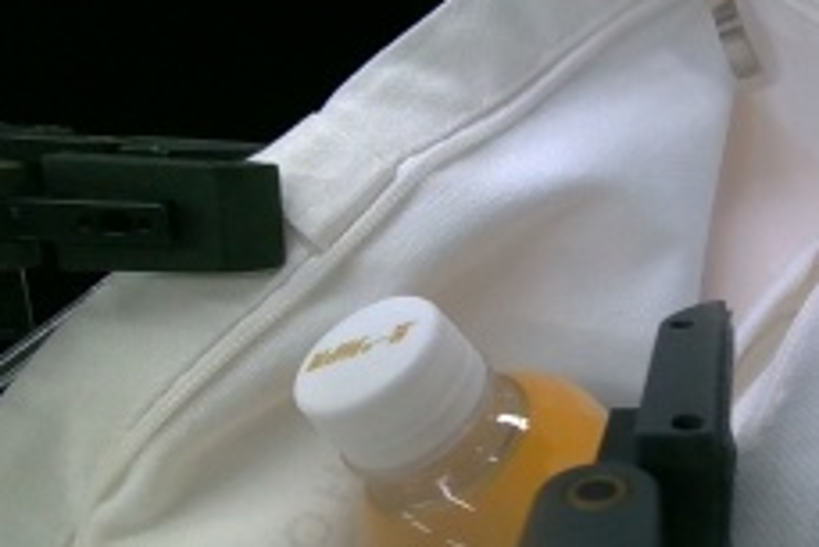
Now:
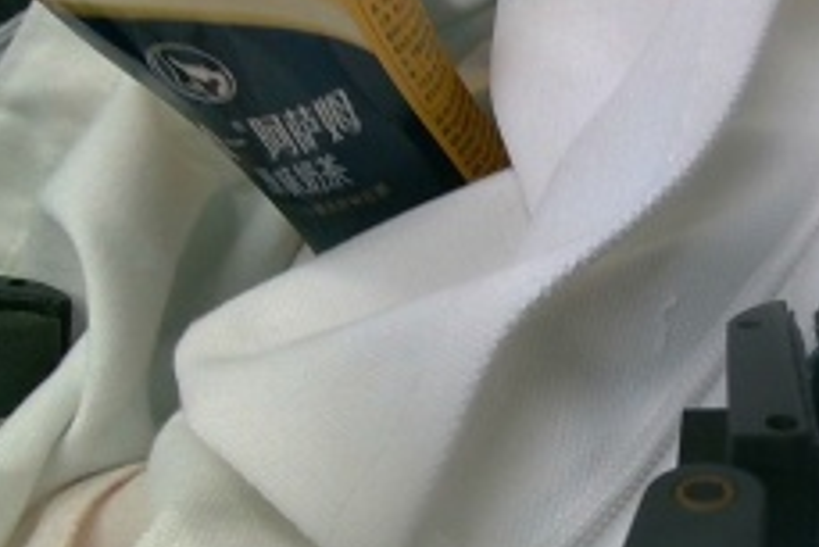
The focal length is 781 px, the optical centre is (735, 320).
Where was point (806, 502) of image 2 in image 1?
on the gripper
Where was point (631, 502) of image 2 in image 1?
out of view
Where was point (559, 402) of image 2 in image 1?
out of view
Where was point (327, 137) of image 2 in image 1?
out of view
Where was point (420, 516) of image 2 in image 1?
out of view
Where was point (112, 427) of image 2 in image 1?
out of view
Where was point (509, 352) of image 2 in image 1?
out of view
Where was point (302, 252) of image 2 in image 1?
out of view
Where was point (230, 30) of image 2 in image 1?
out of view
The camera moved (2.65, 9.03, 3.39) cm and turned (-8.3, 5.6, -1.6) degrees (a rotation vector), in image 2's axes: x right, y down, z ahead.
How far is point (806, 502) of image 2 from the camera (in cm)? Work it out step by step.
In image 1: it moves with the camera, so can't triangulate
Depth by eye ≈ 7.9 cm
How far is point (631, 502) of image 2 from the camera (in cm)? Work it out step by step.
In image 1: out of view, so can't triangulate
Depth by eye ≈ 11.6 cm
